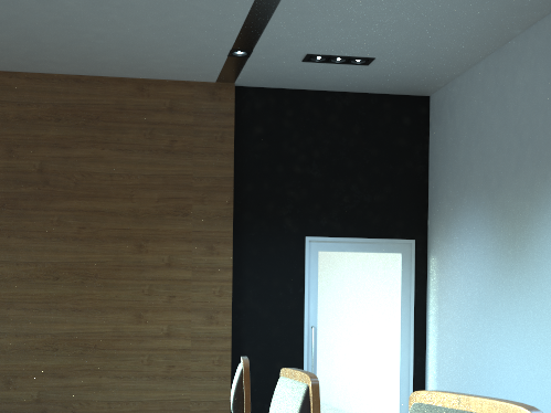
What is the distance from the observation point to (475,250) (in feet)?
30.4

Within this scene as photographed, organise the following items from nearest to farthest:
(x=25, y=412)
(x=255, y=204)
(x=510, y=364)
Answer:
1. (x=510, y=364)
2. (x=25, y=412)
3. (x=255, y=204)

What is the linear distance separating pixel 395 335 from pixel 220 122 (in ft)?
9.58

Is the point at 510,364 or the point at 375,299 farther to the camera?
the point at 375,299

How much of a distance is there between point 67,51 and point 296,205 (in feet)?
9.23

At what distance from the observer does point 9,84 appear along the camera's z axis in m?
9.93

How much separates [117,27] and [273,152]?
2.54 m

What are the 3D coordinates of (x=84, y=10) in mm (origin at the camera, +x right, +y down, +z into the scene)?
(-1525, -1547, 8040)

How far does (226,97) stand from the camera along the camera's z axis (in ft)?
33.8

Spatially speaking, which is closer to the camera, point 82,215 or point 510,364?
point 510,364

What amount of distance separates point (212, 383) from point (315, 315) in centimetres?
131

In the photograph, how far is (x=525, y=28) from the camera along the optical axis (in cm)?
839

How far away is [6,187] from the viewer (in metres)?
9.79

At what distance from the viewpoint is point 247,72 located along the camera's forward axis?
9887 mm

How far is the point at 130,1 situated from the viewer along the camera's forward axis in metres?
7.82

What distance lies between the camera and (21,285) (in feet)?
31.8

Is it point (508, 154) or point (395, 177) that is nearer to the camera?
point (508, 154)

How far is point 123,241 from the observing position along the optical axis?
9936 millimetres

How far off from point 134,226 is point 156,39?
207cm

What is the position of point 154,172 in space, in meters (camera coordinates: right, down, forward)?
(-1.24, -0.34, 10.07)

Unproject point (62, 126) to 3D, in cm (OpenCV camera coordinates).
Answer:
(-214, -79, 997)

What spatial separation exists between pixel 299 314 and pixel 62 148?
2961 millimetres

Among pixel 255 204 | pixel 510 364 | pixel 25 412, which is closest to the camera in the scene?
pixel 510 364
